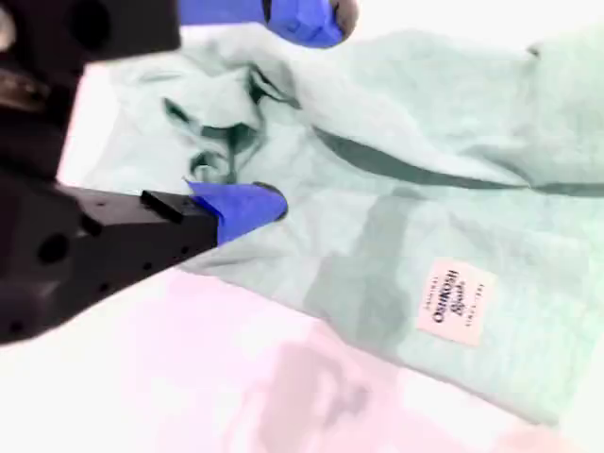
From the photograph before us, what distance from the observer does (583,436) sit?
10.7 centimetres

